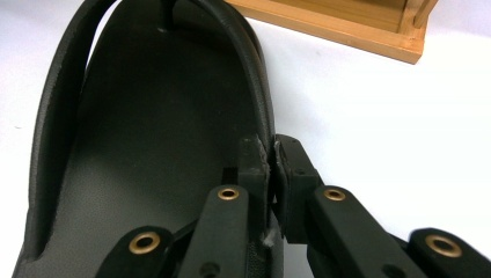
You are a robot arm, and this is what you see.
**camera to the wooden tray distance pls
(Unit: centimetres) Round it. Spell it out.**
Twenty-one centimetres.

